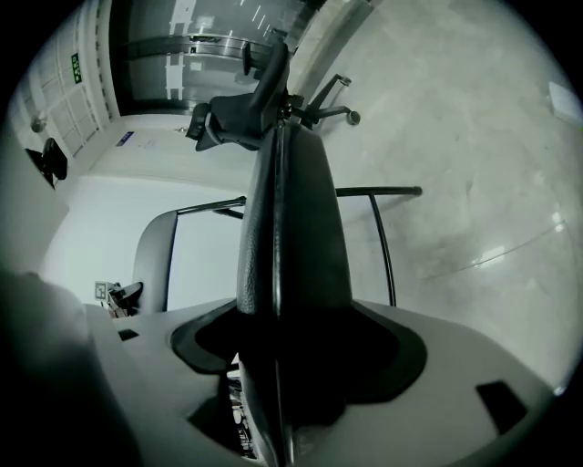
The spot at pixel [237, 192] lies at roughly 112.2 cm from the camera.
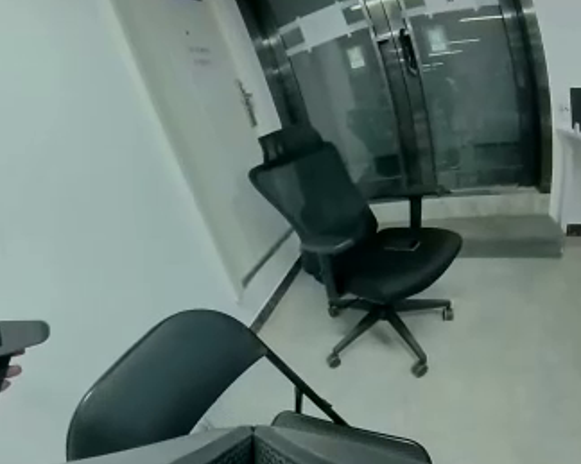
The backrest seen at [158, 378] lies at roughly 38.6 cm from the camera.
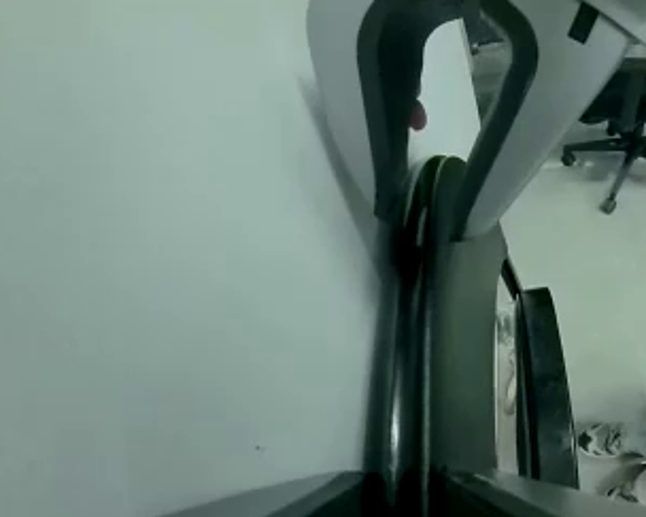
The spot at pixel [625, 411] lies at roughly 63.7 cm from the camera.
